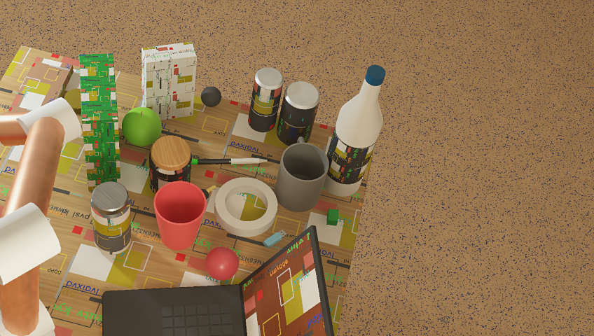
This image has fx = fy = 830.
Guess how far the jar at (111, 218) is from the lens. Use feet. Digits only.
4.3

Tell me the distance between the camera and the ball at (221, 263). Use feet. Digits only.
4.5

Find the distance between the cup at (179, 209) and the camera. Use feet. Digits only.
4.7

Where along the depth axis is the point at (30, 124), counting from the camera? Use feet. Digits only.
3.9

